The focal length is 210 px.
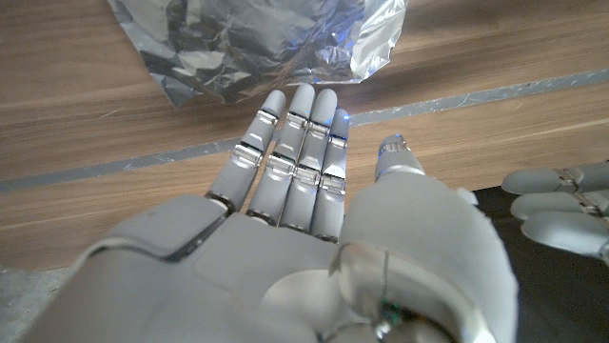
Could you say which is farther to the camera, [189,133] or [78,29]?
[189,133]

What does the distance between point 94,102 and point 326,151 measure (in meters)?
0.234

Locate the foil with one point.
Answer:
(257, 43)

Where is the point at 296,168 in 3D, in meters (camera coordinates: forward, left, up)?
(0.110, 0.006, 0.005)

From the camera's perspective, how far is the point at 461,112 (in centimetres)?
29.4

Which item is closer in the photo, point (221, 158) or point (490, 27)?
point (490, 27)

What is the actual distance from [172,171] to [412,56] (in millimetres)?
319

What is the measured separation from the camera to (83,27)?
157 millimetres

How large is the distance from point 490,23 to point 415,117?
10.8cm

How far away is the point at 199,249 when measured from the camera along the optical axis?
0.063 m

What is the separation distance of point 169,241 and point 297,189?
5.8cm

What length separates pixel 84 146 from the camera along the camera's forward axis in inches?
9.28

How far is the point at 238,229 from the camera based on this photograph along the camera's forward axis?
7.4cm

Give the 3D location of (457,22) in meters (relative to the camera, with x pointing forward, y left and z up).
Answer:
(0.197, -0.139, 0.135)

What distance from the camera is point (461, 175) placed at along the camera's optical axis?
0.440m

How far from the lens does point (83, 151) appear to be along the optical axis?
9.47 inches

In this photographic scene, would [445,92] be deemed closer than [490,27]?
No

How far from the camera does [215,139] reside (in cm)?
25.9
